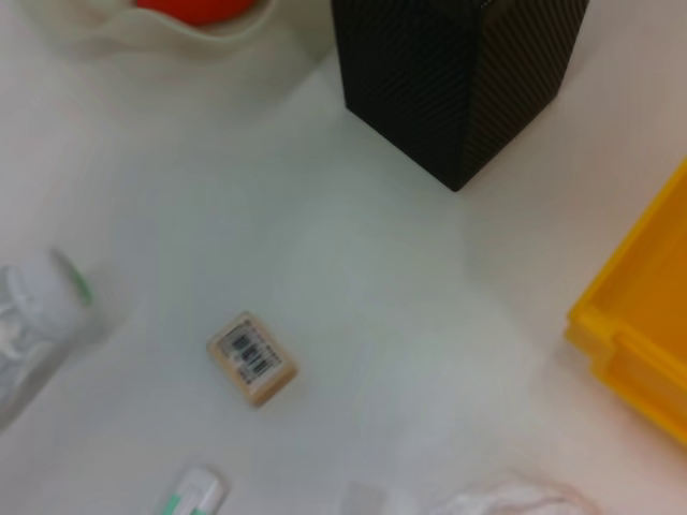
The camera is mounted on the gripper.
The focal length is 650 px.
> Depth to the point at (92,219), please. Use meters. Leave out the unit.
0.304
> Estimate the camera's range to the point at (503,352). Use meters. Leave out the unit.
0.261
> Please tell me whether the point at (374,284) or the point at (75,132) is farther from the camera.
point at (75,132)
